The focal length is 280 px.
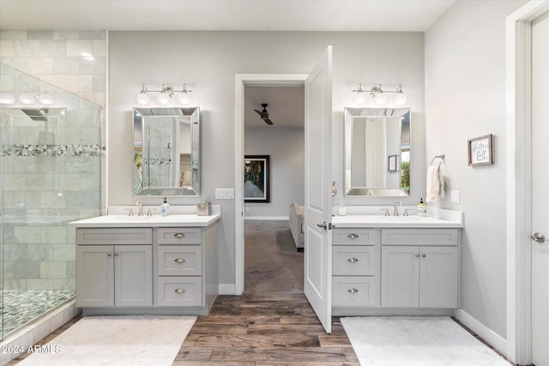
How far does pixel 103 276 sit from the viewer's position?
2.53 m

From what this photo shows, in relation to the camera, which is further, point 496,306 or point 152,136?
point 152,136

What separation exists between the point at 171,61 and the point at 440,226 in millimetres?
3148

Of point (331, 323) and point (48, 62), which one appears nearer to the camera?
point (331, 323)

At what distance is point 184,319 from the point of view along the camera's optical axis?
2506 mm

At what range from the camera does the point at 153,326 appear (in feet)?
7.82

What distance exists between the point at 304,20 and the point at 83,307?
11.3 feet

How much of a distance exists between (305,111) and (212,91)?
1.04m

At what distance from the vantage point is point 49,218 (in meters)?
2.72

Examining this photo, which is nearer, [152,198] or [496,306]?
[496,306]

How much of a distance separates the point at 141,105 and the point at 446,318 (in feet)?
12.1

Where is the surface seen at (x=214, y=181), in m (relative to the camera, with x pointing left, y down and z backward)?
(0.66, -0.02, -3.09)

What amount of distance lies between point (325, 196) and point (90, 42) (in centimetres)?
300

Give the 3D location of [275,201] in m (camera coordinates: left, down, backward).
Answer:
(-0.04, 0.54, -8.39)

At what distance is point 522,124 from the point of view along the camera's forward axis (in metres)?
1.91

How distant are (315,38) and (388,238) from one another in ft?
7.29

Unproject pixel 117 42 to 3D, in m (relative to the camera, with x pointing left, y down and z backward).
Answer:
(1.70, -1.53, -3.06)

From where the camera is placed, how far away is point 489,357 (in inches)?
78.3

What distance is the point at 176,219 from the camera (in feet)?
8.70

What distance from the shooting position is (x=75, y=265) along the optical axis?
2.74m

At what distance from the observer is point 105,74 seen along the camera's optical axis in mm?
3049
